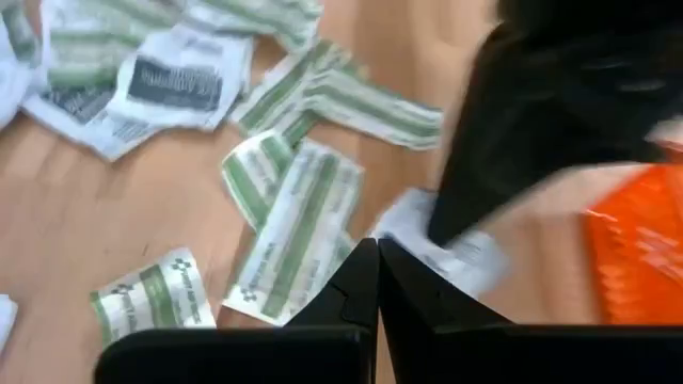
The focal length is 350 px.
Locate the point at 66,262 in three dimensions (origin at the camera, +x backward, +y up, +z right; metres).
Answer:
(-0.122, -0.025, -0.100)

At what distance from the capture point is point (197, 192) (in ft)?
0.48

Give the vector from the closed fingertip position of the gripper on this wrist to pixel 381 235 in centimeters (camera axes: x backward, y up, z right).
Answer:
(-5.5, -0.2, 0.6)

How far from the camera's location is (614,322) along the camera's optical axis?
0.17m

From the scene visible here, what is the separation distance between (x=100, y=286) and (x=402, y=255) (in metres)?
0.11

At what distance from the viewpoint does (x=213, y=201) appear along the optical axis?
0.15 meters

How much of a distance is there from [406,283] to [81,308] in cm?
11.5

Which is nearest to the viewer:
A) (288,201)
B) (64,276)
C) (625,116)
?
(625,116)

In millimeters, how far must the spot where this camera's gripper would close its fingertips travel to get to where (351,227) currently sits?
54

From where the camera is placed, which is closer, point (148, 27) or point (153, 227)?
point (153, 227)

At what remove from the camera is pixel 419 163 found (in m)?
0.19

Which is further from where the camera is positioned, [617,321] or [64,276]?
[617,321]

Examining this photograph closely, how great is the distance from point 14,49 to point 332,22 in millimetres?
154

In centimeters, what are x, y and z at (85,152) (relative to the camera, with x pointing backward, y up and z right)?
(-13.7, 1.6, -10.5)

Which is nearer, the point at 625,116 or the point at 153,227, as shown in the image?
the point at 625,116

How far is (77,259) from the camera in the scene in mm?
123

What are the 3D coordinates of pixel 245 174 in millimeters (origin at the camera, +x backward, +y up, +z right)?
(-156, 8, -46)

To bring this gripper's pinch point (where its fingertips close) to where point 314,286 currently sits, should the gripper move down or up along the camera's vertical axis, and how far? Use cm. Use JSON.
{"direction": "down", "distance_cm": 2.2}

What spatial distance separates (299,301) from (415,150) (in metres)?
0.10

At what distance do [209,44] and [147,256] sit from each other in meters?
0.11

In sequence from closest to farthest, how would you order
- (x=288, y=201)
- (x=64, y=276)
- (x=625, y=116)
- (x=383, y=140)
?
(x=625, y=116) → (x=64, y=276) → (x=288, y=201) → (x=383, y=140)

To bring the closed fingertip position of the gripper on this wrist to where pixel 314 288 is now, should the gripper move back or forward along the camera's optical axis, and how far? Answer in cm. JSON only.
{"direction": "forward", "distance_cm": 3.7}

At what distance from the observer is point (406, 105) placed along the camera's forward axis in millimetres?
205

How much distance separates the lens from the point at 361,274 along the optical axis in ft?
0.26

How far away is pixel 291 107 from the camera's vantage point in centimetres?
17.6

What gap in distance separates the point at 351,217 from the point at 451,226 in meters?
0.05

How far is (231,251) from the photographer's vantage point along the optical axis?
0.464 feet
